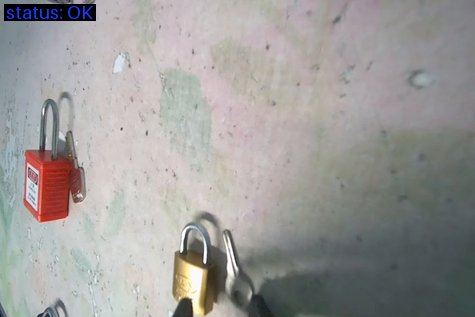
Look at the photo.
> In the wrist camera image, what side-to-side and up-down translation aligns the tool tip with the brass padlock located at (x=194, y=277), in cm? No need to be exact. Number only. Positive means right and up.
-1, +0
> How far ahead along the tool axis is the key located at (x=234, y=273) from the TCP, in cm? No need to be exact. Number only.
1
